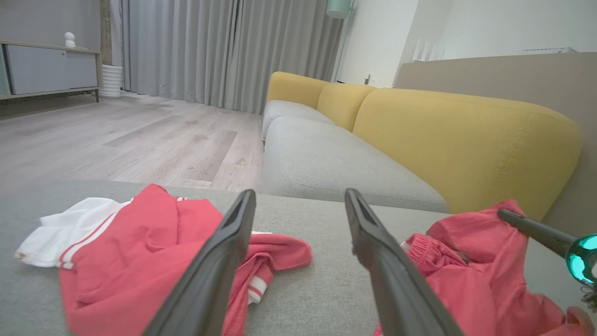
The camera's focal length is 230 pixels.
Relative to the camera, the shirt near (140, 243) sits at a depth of 199 mm.
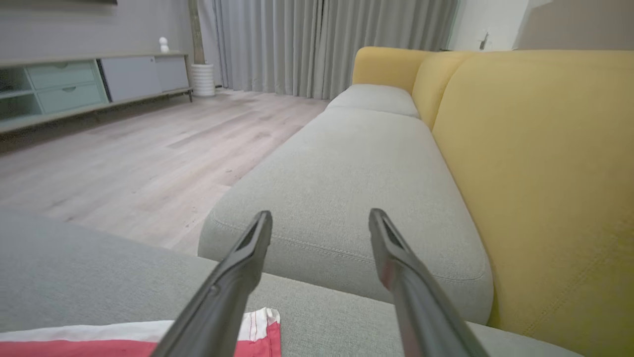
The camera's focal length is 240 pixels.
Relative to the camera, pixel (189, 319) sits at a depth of 61 mm.
